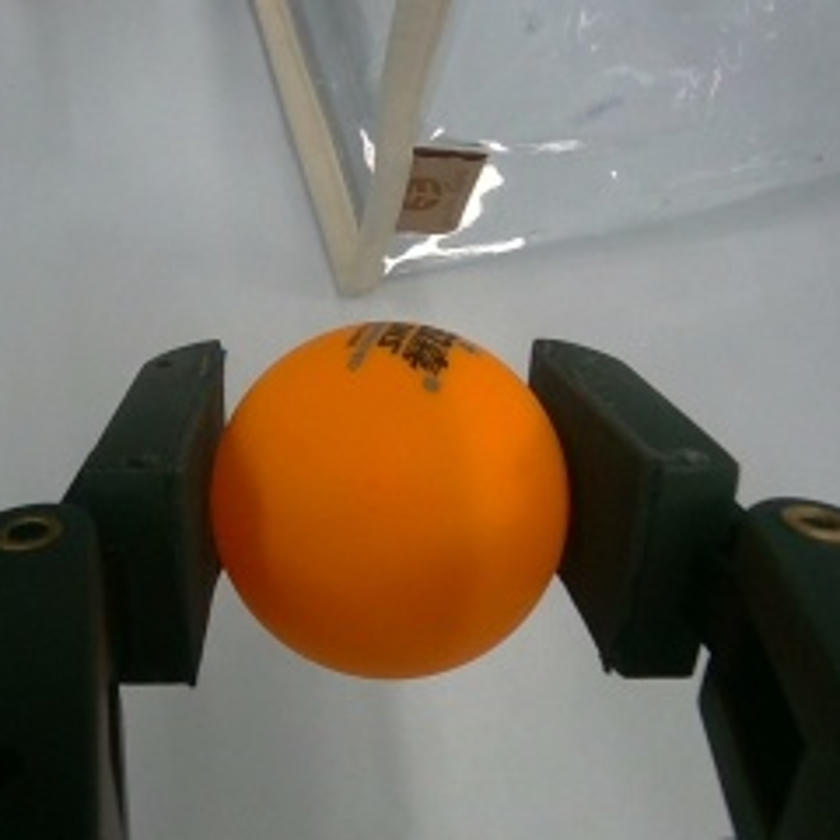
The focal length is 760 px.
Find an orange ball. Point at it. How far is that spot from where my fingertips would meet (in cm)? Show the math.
Where the fingertips would meet: at (384, 464), depth ~ 11.2 cm
Orange ball: at (390, 502), depth ~ 8.3 cm
Forward = object depth - fingertip depth = 8.3 - 11.2 = -2.9 cm
Right of the fingertips ~ -0.2 cm
Down from the fingertips ~ 0.2 cm
Total distance = sqrt(forward**2 + right**2 + down**2) = sqrt((-2.9)**2 + (-0.2)**2 + 0.2**2) = 2.9 cm
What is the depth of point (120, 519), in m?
0.08
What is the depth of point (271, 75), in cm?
24.2
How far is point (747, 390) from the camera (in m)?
0.21
